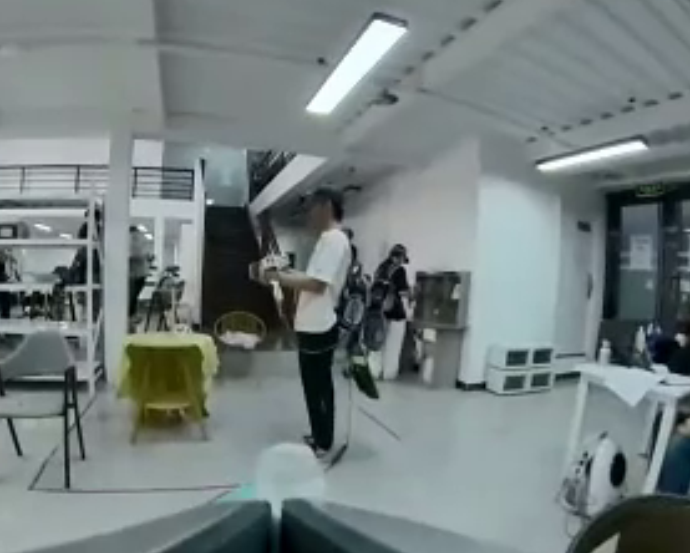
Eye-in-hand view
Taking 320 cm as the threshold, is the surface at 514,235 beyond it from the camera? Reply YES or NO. YES
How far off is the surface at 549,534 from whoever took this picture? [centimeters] approximately 152 cm
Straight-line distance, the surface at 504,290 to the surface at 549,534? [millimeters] approximately 2907 mm
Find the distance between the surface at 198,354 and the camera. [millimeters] approximately 2197 mm
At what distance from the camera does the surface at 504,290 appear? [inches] approximately 162 in
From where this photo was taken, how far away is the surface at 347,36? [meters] approximately 2.52 m
